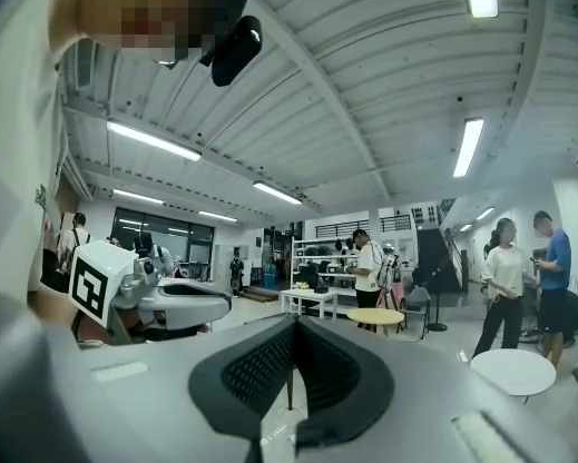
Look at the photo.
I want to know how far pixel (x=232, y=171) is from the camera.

It's roughly 2.683 metres from the lens.

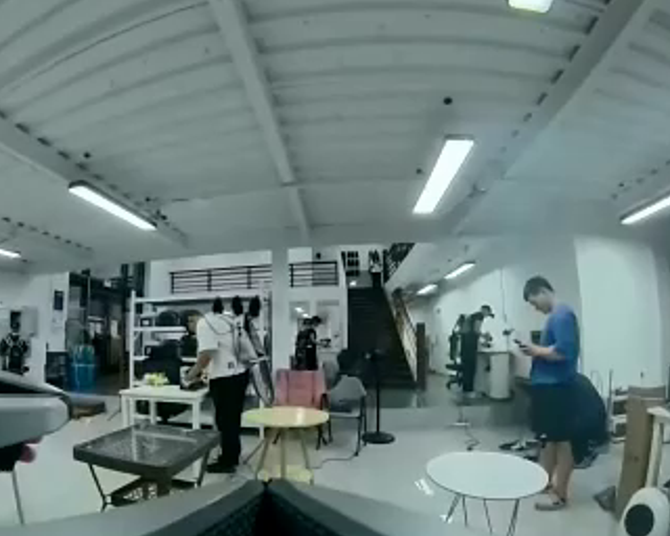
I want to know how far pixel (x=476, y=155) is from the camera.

It's roughly 2.934 metres from the lens.

